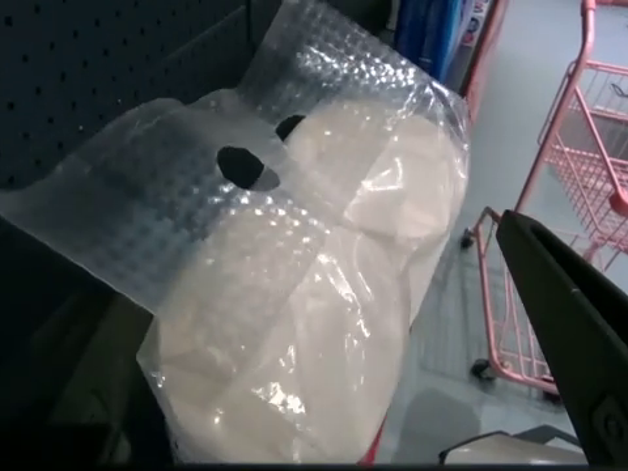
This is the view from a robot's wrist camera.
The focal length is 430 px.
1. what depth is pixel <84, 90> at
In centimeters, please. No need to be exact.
Somewhere near 36 centimeters.
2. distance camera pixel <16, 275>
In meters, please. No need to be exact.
It's roughly 0.31 meters from the lens.
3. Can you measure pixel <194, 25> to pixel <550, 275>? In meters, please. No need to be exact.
That's roughly 0.47 meters.
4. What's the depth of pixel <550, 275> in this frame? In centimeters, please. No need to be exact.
It's 10 centimeters away.
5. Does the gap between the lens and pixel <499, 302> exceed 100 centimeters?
yep
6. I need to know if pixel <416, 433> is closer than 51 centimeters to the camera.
nope
